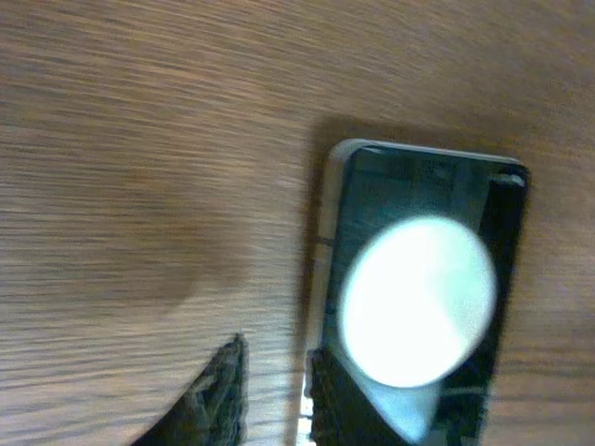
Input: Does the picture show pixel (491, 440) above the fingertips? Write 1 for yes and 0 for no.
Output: 0.
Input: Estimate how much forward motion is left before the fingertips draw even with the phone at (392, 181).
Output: Something like 4.0 centimetres.
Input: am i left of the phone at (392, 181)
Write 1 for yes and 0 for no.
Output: 1
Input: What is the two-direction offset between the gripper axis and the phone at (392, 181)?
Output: It's 3.2 centimetres right and 3.2 centimetres up.
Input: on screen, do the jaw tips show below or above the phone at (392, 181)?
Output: The jaw tips appear below the phone at (392, 181) in the camera image.
